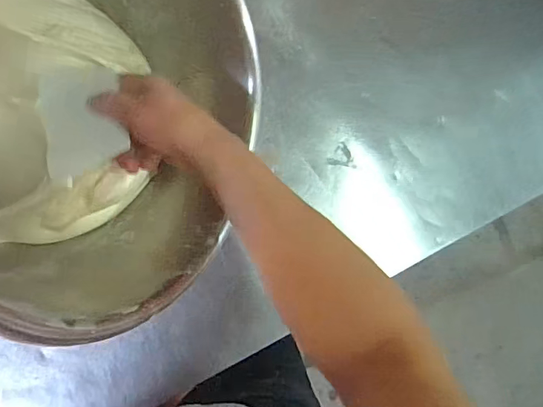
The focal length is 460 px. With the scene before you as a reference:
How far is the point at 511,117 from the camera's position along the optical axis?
0.69 metres

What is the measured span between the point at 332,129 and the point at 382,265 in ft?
0.69

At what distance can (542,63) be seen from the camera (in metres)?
0.71

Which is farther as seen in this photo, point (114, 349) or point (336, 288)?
point (114, 349)

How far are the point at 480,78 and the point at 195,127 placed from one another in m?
0.50

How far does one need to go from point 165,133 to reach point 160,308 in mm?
157

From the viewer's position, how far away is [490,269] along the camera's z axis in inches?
74.64

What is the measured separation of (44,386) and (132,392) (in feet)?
0.35

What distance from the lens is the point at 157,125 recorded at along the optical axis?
42.0 centimetres

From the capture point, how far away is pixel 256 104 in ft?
1.63

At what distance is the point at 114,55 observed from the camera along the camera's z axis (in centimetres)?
50.6

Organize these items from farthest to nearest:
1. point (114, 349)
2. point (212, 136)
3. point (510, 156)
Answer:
point (510, 156) > point (114, 349) > point (212, 136)

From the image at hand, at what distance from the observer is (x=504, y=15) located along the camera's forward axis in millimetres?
713

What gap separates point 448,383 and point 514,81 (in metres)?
0.56

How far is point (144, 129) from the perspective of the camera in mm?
421

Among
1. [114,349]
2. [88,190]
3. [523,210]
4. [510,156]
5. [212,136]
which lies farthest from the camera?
[523,210]

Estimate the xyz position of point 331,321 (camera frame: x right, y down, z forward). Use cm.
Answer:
(4.7, 9.3, 36.7)

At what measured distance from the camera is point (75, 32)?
0.49 meters

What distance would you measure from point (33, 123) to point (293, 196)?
0.915 feet

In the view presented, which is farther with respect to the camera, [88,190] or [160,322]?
[160,322]

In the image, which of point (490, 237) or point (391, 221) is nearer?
point (391, 221)

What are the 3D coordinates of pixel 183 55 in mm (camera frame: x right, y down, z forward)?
(-100, -169, 516)

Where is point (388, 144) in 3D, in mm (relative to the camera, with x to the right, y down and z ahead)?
(168, -86, 654)
